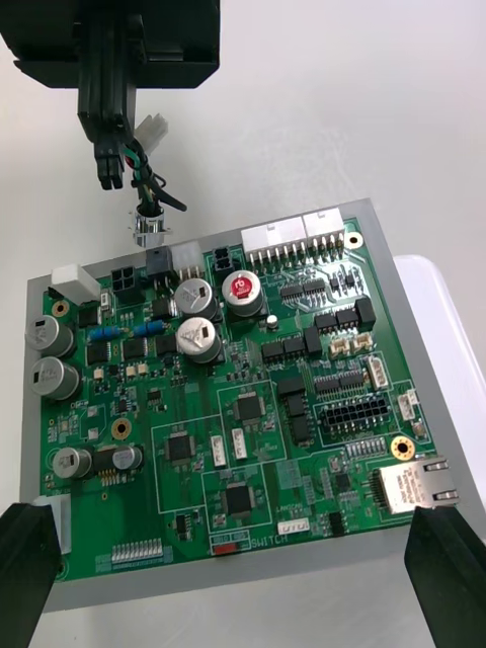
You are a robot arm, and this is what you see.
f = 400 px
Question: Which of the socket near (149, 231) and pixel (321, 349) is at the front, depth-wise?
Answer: pixel (321, 349)

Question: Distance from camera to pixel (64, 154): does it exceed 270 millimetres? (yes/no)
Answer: yes

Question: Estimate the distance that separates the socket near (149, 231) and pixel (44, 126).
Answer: about 300 millimetres

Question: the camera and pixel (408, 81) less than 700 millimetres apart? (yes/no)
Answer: yes

